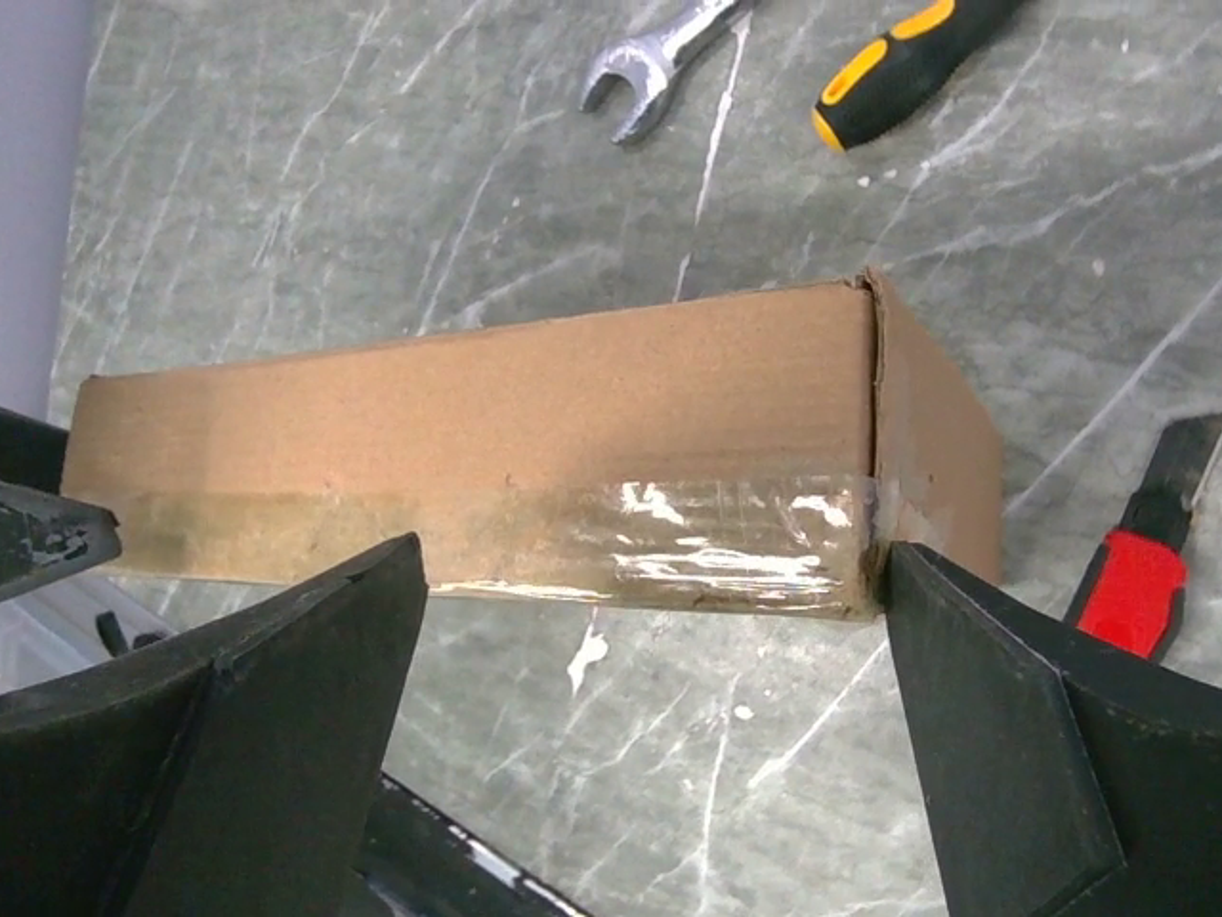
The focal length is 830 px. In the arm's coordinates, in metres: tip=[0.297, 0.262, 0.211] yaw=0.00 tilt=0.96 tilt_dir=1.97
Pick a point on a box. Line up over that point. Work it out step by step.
Box: at (661, 457)
Spot straight below the gripper: (672, 554)
Gap right in the picture: about -0.005 m
Gap up in the picture: about 0.018 m
Picture right, in the arm's axes = (cos(yaw), sin(yaw)) = (cos(0.00), sin(0.00)) = (1.000, 0.000)
Picture up, in the arm's axes = (-sin(yaw), cos(yaw)) = (0.000, 1.000)
Move = gap right * picture right + gap up * picture up = -0.005 * (1.000, 0.000) + 0.018 * (0.000, 1.000) = (-0.005, 0.018) m
Goal = tip + move = (0.297, 0.262) + (-0.005, 0.018) = (0.292, 0.280) m
Length of the move = sqrt((-0.005)^2 + 0.018^2) = 0.019 m
Lined up before moving (within 0.02 m)? 0.019 < 0.02, so yes
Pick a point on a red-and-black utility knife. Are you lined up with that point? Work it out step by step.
Red-and-black utility knife: at (1127, 597)
Spot straight below the gripper: (672, 554)
Gap right in the picture: about 0.070 m
Gap up in the picture: about -0.031 m
Picture right, in the arm's axes = (cos(yaw), sin(yaw)) = (cos(0.00), sin(0.00)) = (1.000, 0.000)
Picture up, in the arm's axes = (-sin(yaw), cos(yaw)) = (0.000, 1.000)
Move = gap right * picture right + gap up * picture up = 0.070 * (1.000, 0.000) + (-0.031) * (0.000, 1.000) = (0.070, -0.031) m
Goal = tip + move = (0.297, 0.262) + (0.070, -0.031) = (0.367, 0.231) m
Length of the move = sqrt(0.070^2 + (-0.031)^2) = 0.077 m
Lined up (within 0.02 m)? 0.077 >= 0.02, so no
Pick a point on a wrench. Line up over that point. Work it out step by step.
Wrench: at (638, 62)
Spot straight below the gripper: (672, 554)
Gap right in the picture: about -0.121 m
Gap up in the picture: about 0.188 m
Picture right, in the arm's axes = (cos(yaw), sin(yaw)) = (cos(0.00), sin(0.00)) = (1.000, 0.000)
Picture up, in the arm's axes = (-sin(yaw), cos(yaw)) = (0.000, 1.000)
Move = gap right * picture right + gap up * picture up = -0.121 * (1.000, 0.000) + 0.188 * (0.000, 1.000) = (-0.121, 0.188) m
Goal = tip + move = (0.297, 0.262) + (-0.121, 0.188) = (0.176, 0.450) m
Length of the move = sqrt((-0.121)^2 + 0.188^2) = 0.224 m
Lined up before moving (within 0.02 m)? 0.224 >= 0.02, so no
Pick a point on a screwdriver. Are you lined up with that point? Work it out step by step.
Screwdriver: at (892, 77)
Spot straight below the gripper: (672, 554)
Gap right in the picture: about -0.004 m
Gap up in the picture: about 0.150 m
Picture right, in the arm's axes = (cos(yaw), sin(yaw)) = (cos(0.00), sin(0.00)) = (1.000, 0.000)
Picture up, in the arm's axes = (-sin(yaw), cos(yaw)) = (0.000, 1.000)
Move = gap right * picture right + gap up * picture up = -0.004 * (1.000, 0.000) + 0.150 * (0.000, 1.000) = (-0.004, 0.150) m
Goal = tip + move = (0.297, 0.262) + (-0.004, 0.150) = (0.293, 0.412) m
Length of the move = sqrt((-0.004)^2 + 0.150^2) = 0.150 m
Lined up (within 0.02 m)? 0.150 >= 0.02, so no
